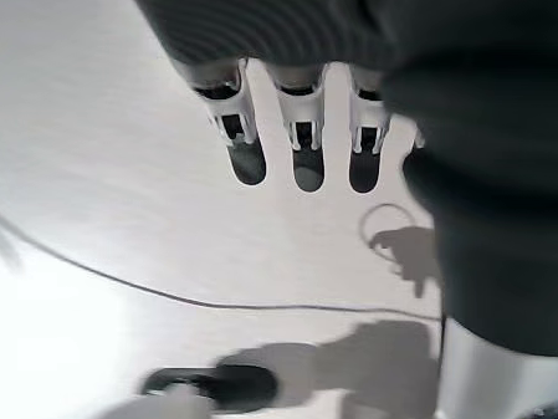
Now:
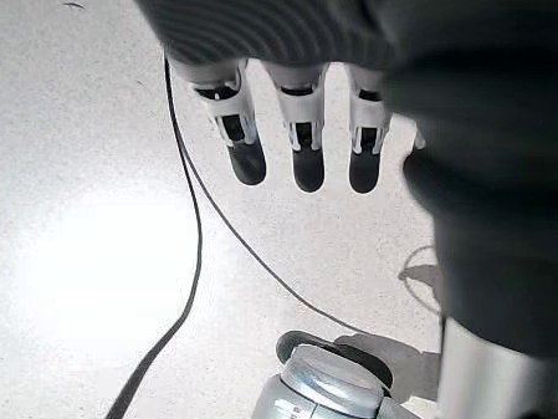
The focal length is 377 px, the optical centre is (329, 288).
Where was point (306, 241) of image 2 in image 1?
[152, 266]
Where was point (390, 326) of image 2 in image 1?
[272, 329]
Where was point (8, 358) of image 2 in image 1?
out of view
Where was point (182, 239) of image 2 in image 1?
out of view
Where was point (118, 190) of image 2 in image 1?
out of view
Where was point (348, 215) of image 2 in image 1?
[193, 225]
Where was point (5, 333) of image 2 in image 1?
out of view
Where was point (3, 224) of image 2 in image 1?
out of view
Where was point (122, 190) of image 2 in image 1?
out of view
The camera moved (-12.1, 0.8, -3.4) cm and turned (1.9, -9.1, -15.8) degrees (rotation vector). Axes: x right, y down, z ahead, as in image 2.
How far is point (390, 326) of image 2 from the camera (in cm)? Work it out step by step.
Match in image 1: (272, 329)
Lens distortion: small
Without the rotation = (272, 329) rotated by (-1.9, 9.1, 15.8) degrees = (321, 332)
Shift in x = 321 - 390 = -69 px
Pixels from centre = 321 - 329 = -8 px
Depth = (focal length * move right - pixels from centre * move ahead) / shift = (377 * (-12.1) - (-8) * (-3.4)) / (-69) = (-4561.7 - 27.2) / (-69) = -4588.9 / (-69) = 66.5 cm
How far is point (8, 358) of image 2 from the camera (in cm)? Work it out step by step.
Match in image 1: out of view, so can't triangulate
Depth ≈ 57.7 cm
